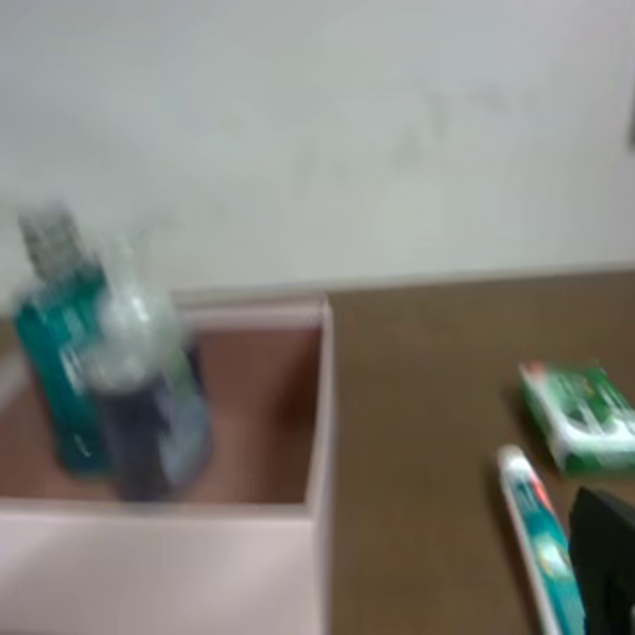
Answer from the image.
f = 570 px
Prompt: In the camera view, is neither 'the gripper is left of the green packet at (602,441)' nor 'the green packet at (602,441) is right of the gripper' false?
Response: yes

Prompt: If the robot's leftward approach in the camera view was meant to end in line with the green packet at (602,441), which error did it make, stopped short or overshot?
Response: overshot

